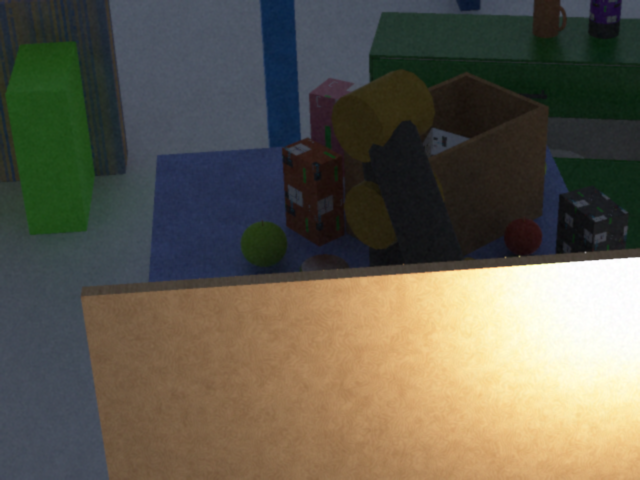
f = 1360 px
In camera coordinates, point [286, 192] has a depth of 2.43 m.
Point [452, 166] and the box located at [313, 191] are 0.26 m apart.
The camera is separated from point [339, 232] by 2.43 m.
